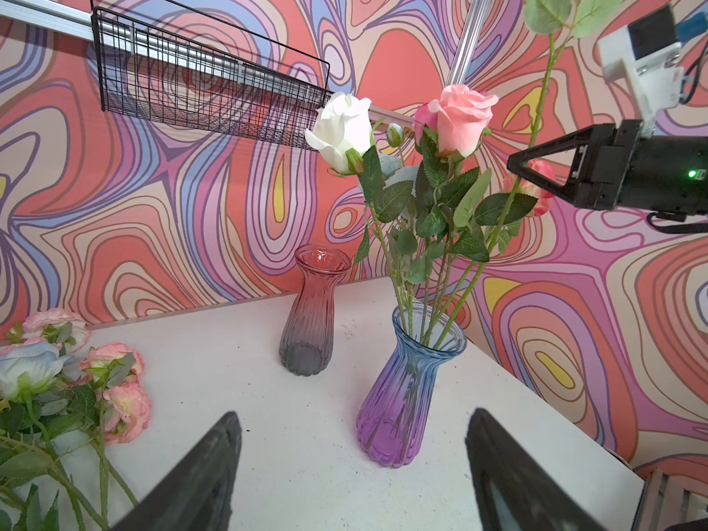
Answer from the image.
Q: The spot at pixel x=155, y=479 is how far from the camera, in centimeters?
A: The depth is 37.0 cm.
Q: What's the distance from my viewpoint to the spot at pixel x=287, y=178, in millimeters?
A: About 688 mm from the camera.
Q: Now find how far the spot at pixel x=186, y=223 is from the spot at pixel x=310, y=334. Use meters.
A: My estimate is 0.334 m.
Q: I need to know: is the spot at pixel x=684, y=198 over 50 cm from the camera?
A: No
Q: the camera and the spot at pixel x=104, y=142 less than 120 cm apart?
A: Yes
